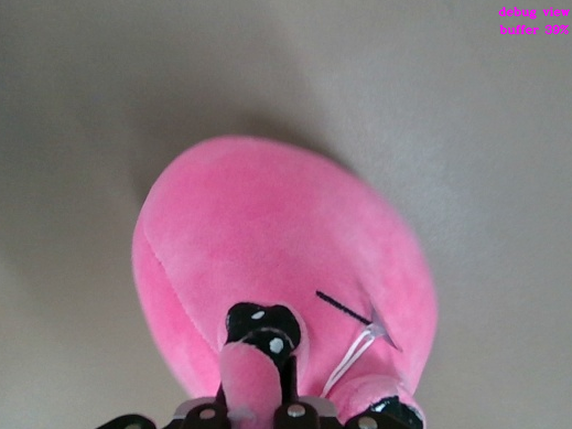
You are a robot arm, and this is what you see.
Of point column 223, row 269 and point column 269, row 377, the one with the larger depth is point column 223, row 269.
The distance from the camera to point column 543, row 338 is 313 mm.
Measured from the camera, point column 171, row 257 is 303 mm away.
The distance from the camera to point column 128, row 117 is 303 mm.
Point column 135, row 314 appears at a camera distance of 337 mm.
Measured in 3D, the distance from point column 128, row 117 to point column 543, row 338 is 345 mm.
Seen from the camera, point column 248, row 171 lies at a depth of 289 mm.
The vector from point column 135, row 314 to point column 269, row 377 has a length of 242 mm.
